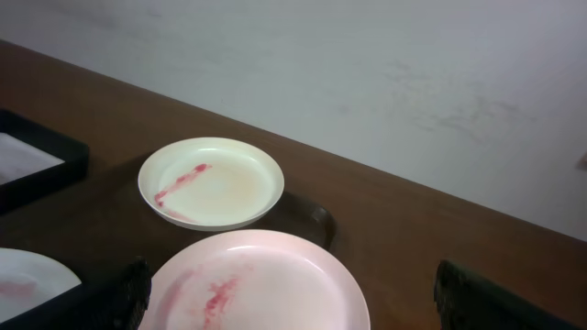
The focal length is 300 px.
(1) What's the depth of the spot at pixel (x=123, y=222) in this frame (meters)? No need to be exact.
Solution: About 0.33 meters.
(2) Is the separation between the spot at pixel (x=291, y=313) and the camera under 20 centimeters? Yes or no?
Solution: No.
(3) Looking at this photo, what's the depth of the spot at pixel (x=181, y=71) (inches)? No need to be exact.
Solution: About 27 inches.
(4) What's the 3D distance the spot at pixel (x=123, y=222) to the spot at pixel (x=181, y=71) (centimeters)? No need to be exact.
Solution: About 45 centimeters.
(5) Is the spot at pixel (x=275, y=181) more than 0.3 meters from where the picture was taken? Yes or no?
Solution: Yes.
